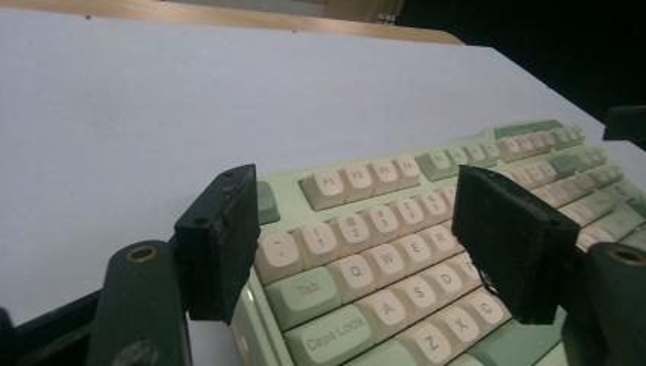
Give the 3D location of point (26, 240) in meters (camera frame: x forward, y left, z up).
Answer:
(0.142, 0.128, -0.025)

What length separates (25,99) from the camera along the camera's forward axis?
0.196 metres

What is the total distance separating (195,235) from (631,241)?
0.287 meters

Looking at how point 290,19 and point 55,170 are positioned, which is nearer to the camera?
point 55,170

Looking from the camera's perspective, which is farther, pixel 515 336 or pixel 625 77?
pixel 625 77

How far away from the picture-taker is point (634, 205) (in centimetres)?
27.2

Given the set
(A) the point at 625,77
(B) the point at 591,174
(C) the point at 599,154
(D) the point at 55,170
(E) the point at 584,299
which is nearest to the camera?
(E) the point at 584,299

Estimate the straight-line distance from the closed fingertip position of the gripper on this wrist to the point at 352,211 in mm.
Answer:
58

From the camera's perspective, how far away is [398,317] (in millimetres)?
133

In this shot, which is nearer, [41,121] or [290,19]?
[41,121]

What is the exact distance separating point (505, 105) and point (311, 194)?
1.166 feet

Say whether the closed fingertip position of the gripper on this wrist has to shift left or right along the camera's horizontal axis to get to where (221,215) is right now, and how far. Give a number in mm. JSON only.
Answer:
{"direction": "left", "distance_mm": 33}

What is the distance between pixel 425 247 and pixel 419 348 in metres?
0.050

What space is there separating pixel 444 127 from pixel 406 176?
0.534ft

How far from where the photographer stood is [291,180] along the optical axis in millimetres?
170

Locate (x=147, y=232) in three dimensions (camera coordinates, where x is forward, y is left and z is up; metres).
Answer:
(0.161, 0.086, -0.024)

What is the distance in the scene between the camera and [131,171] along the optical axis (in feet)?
0.600

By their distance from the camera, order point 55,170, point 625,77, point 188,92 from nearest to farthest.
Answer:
point 55,170
point 188,92
point 625,77

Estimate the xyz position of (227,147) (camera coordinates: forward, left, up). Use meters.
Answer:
(0.219, 0.063, 0.024)

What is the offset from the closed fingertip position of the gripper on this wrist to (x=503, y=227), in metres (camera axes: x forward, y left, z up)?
(-0.031, -0.034, -0.009)

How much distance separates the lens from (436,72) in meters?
0.421

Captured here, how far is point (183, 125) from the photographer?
0.220m

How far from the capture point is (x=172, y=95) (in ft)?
0.785

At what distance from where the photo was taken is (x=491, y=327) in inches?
5.69

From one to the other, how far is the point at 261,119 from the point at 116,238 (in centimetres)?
13.0

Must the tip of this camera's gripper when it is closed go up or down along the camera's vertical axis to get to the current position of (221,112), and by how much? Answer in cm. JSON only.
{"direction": "up", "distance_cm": 5.4}

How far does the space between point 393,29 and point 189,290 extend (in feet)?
1.823
